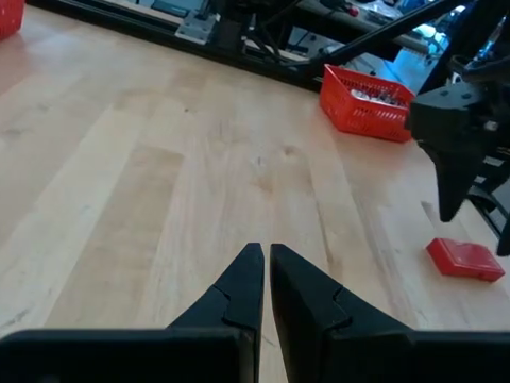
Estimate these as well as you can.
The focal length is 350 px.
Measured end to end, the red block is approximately 65 mm.
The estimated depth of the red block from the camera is 319 mm.
